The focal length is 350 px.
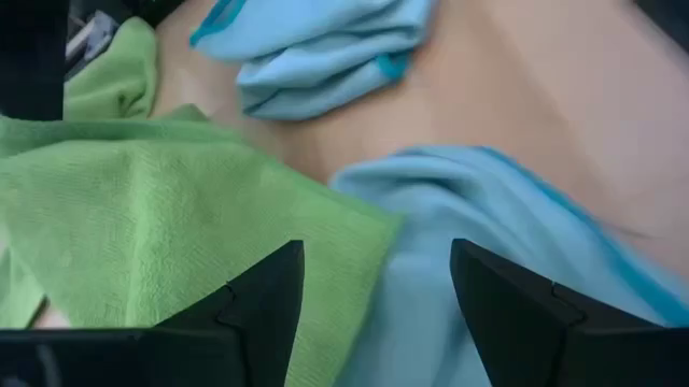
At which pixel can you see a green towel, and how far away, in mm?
(141,227), 142 mm

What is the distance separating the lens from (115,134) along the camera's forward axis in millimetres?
168

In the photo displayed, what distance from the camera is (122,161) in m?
0.150

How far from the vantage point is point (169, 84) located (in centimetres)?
34.8

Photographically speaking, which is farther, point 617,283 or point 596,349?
point 617,283

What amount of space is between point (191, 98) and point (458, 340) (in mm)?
297

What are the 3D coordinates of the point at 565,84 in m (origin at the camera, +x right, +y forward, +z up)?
(0.094, 0.149, 0.048)

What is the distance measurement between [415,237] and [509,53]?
10.4 cm

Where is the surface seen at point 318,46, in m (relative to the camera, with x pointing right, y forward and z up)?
(-0.018, 0.211, 0.091)

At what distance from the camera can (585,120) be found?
139 millimetres

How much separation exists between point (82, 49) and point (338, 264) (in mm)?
519

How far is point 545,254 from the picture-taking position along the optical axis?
0.116 m

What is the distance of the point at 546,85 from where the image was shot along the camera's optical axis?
0.501 feet

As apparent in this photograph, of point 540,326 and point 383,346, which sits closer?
point 540,326

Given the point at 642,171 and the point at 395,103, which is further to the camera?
the point at 395,103

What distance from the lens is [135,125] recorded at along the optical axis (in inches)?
6.74

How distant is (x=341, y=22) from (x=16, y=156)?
0.564 ft

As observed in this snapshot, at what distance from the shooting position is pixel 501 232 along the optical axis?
12.6 cm
